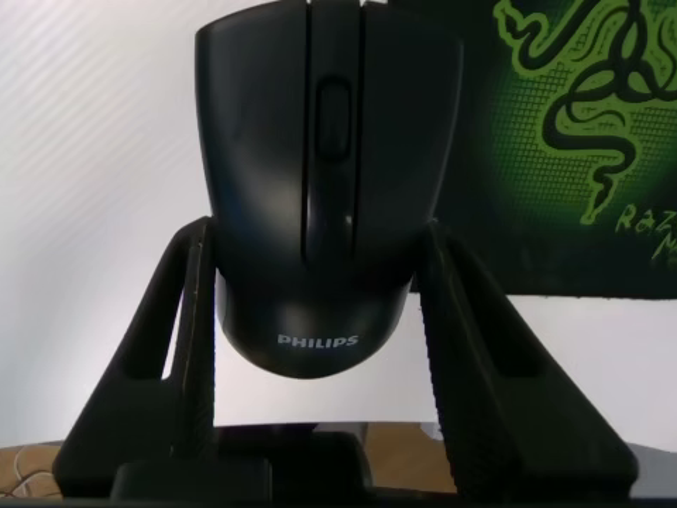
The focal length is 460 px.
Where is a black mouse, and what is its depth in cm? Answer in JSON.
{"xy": [329, 76], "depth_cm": 9.3}
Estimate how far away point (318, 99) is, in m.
0.09
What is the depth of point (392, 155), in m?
0.10
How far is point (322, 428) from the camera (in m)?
0.34
